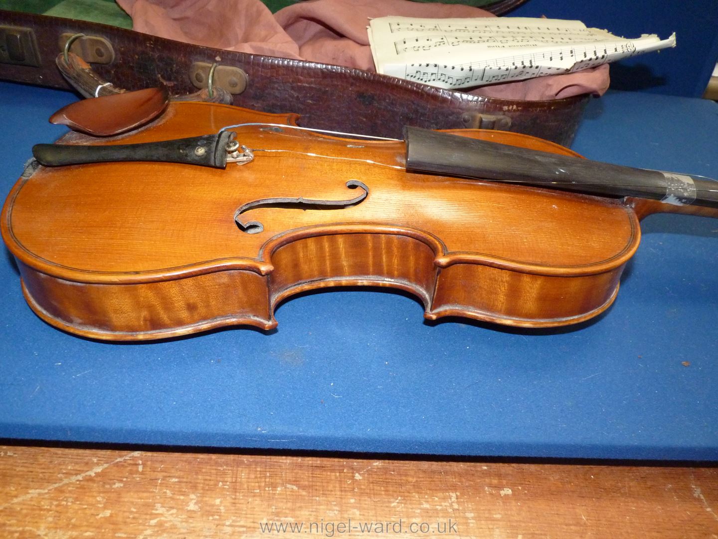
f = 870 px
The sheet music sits 61.8 centimeters from the camera.
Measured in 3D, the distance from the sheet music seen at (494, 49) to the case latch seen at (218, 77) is 19.7 centimeters.
